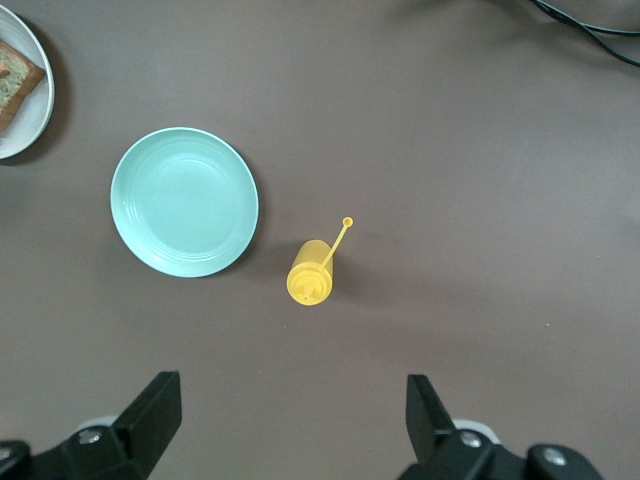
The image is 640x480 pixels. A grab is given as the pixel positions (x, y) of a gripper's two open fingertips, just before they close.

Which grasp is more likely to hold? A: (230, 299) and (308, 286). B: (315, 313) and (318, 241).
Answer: B

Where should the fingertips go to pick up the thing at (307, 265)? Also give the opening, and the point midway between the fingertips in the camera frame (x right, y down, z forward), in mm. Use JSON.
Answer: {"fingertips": [[309, 249], [319, 305]], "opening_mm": 63, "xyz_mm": [-9, 39, 423]}

